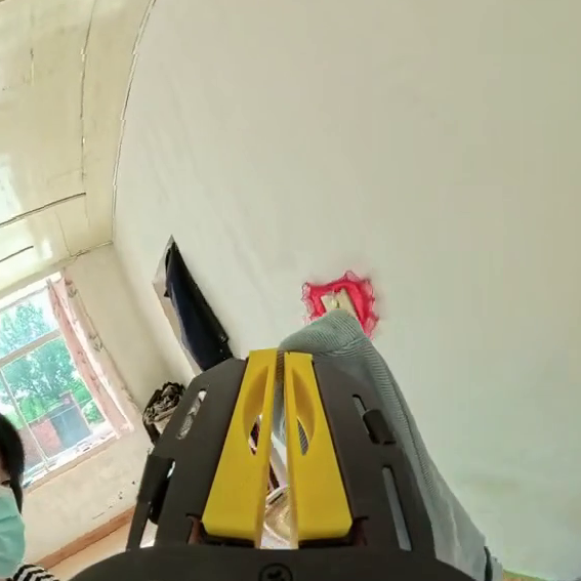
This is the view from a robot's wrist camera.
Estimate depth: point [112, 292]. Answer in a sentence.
The depth is 10.8 ft.
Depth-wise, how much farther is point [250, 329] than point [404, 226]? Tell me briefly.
by 2.4 ft
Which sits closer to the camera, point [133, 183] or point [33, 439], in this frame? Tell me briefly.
Point [133, 183], by the look of it.
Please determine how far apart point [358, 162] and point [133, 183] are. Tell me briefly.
roughly 6.4 ft
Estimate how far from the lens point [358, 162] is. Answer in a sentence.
I'd say 2.2 ft.
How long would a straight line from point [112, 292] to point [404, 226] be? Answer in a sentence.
It comes to 12.0 ft.
